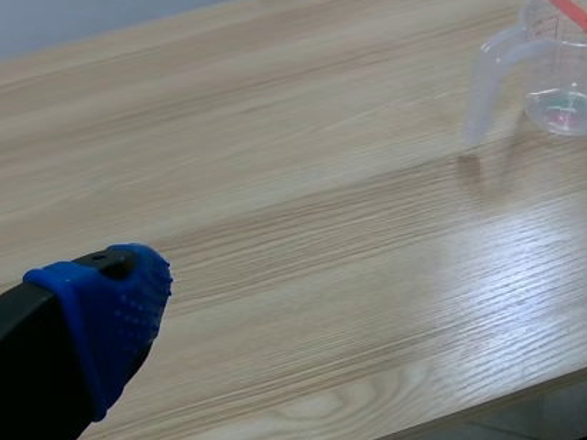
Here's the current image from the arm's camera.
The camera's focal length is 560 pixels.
**Question:** Using depth, how far is the surface at (184, 250) from the surface at (250, 433), in centimeters? No need to be exact. Don't use digits.
**Answer:** Sixteen centimetres.

**Question:** Length of the straight line joining the surface at (320, 172) and the surface at (130, 200), in centimeters? No need to be exact. Don't use digits.
**Answer:** Sixteen centimetres.

**Question:** Depth estimate for the surface at (250, 433), please. Measure in centimeters. No need to be exact. Don't use digits.
**Answer:** Thirty-one centimetres.

**Question:** If I drew a straight line from the surface at (413, 245) to the surface at (214, 162), how long would it be, in centimeters? No need to be exact. Don't use digits.
**Answer:** Twenty centimetres.

**Question:** From where the camera is, is the surface at (130, 200) the more distant one compared to the surface at (127, 30)? (Y/N)
**Answer:** N.

**Question:** how about the surface at (320, 172), is it farther than 21 centimetres from the camera
(Y/N)
**Answer:** Y.

**Question:** What's the depth to the surface at (214, 162), in centimeters? No need to be exact. Don't use digits.
**Answer:** Forty-nine centimetres.

**Question:** the camera and the surface at (413, 245) more than 23 centimetres apart? (Y/N)
**Answer:** Y.

